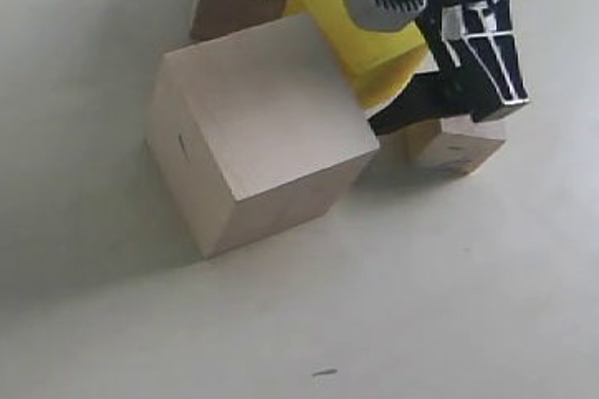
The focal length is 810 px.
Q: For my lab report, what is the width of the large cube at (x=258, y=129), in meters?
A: Approximately 0.107 meters.
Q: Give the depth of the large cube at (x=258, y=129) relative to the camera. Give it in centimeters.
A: About 37.4 centimeters.
